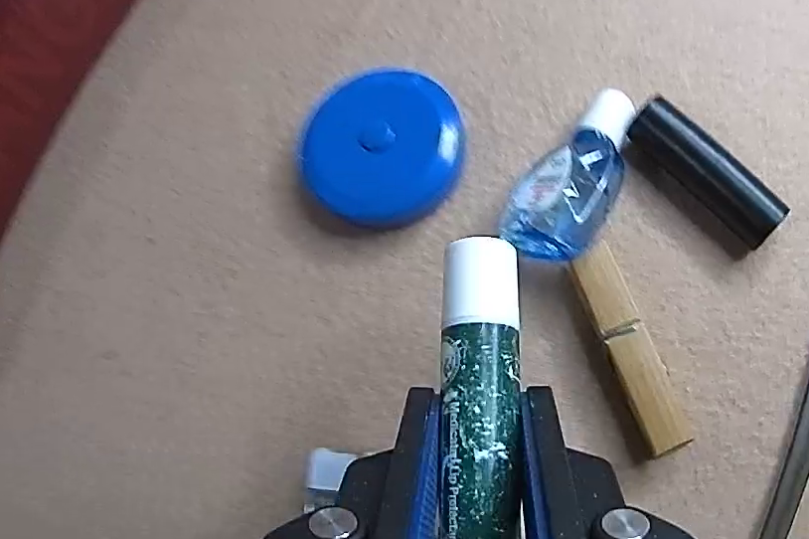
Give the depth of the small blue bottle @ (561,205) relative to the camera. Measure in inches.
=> 6.0 in.
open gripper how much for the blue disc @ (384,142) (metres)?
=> 0.051 m.
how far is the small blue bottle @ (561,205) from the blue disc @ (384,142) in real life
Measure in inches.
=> 2.2 in.
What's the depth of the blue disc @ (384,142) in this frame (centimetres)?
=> 17.6 cm.
